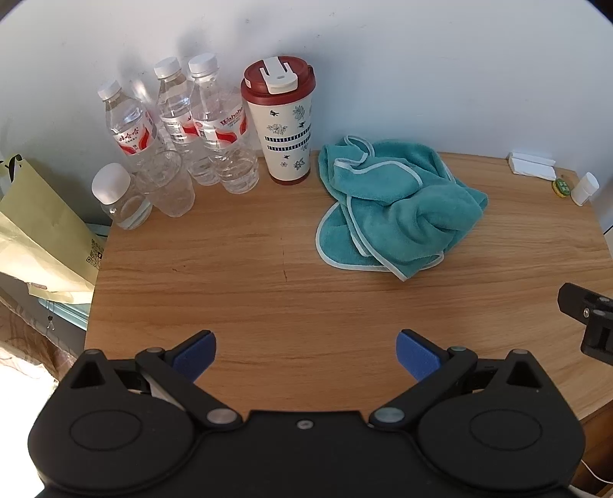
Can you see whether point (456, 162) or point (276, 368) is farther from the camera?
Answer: point (456, 162)
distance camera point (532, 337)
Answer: 11.5 inches
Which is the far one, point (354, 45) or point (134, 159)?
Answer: point (134, 159)
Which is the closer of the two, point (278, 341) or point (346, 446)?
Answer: point (346, 446)
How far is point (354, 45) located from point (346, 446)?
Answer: 14.5 inches
